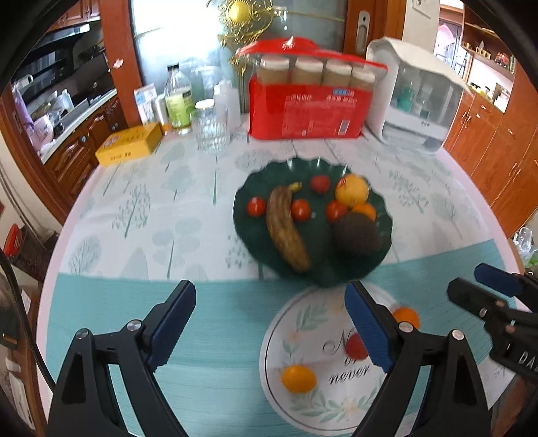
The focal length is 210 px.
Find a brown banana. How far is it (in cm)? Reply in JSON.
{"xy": [286, 229], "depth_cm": 25.8}
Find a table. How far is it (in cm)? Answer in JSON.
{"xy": [151, 208], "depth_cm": 32.8}
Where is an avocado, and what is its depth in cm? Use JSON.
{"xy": [356, 234], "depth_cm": 23.2}
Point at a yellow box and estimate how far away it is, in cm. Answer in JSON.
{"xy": [129, 145], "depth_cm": 39.7}
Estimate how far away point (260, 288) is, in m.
0.251
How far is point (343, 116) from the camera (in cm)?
40.1
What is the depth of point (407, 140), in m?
0.452
